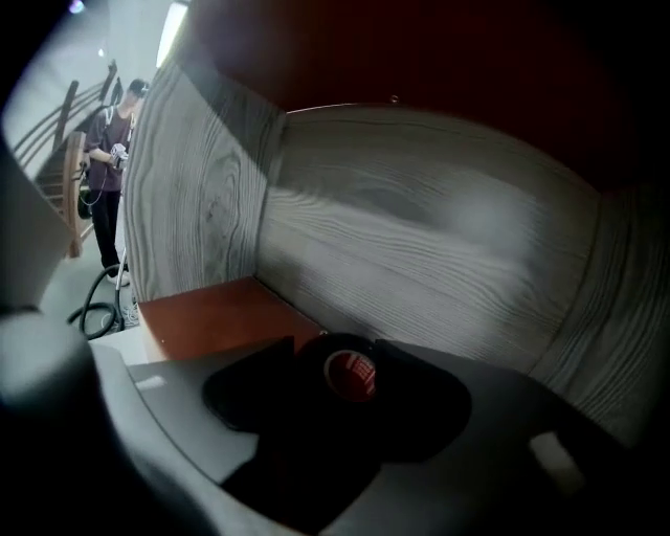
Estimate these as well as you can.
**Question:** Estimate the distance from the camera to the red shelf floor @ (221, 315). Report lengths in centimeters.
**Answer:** 12.1 cm

